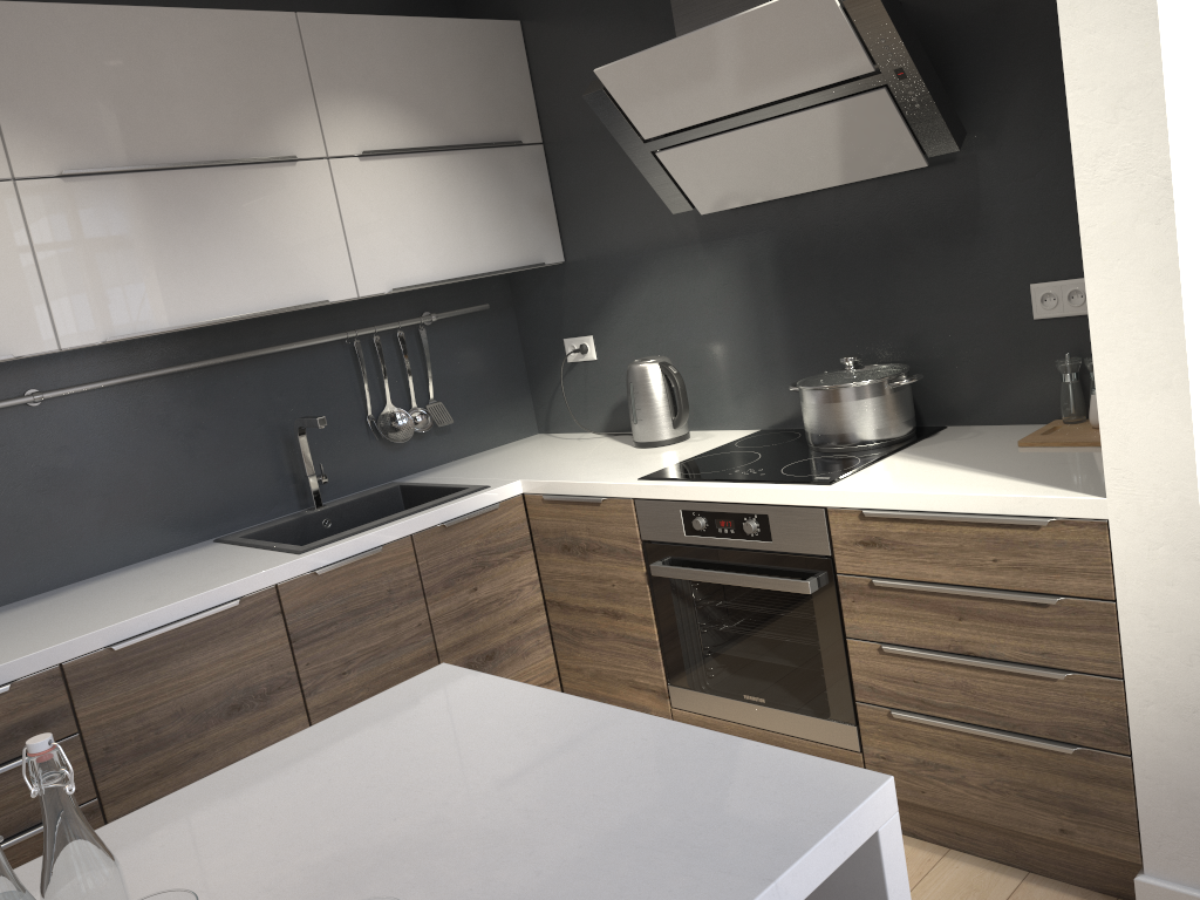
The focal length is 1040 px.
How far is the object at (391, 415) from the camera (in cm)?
342.4
